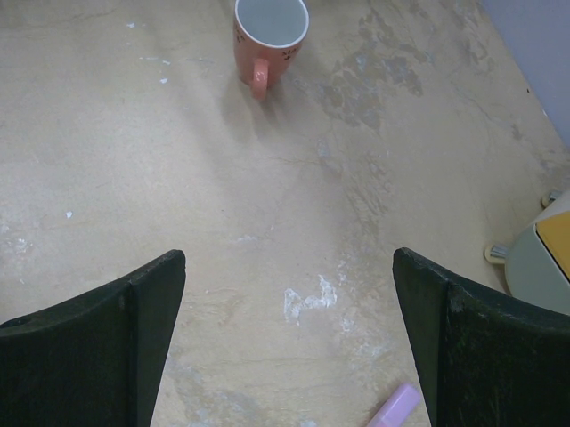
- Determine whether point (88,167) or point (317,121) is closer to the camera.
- Point (88,167).
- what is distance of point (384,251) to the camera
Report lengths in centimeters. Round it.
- 39 centimeters.
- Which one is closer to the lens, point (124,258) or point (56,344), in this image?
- Point (56,344).
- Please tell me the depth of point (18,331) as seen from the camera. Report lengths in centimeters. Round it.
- 7 centimeters.
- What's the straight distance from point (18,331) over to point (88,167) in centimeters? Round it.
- 31 centimeters.
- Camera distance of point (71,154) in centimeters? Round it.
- 33 centimeters.
